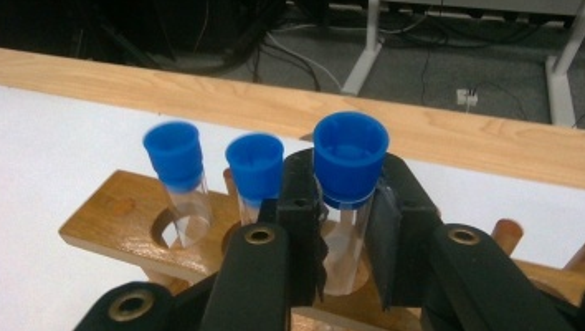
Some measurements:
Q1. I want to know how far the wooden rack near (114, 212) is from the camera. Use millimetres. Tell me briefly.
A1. Close to 143 mm.

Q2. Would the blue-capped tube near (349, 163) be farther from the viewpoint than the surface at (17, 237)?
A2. no

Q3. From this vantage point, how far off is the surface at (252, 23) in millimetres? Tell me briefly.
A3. Estimated at 1708 mm.

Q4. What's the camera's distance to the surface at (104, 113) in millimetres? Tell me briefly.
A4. Roughly 347 mm from the viewpoint.

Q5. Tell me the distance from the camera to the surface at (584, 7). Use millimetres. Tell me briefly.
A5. I'd say 1170 mm.

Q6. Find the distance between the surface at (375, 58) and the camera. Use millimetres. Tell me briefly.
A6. It's roughly 1586 mm from the lens.

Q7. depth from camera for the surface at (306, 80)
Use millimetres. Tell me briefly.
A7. 1525 mm.

